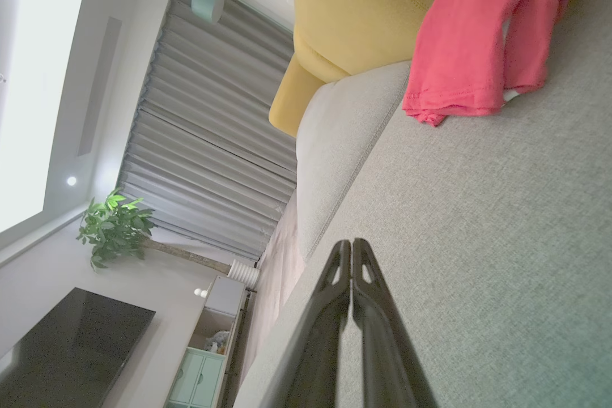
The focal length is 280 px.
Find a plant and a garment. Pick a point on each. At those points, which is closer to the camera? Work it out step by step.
Plant: at (116, 227), depth ~ 276.6 cm
Garment: at (473, 57), depth ~ 19.1 cm
Compare the depths: 19.1 < 276.6
Answer: garment
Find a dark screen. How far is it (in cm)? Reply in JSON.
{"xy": [65, 346], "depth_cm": 195.7}
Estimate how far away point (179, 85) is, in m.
3.133
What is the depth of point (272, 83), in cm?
327.6
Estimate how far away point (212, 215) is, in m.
3.788
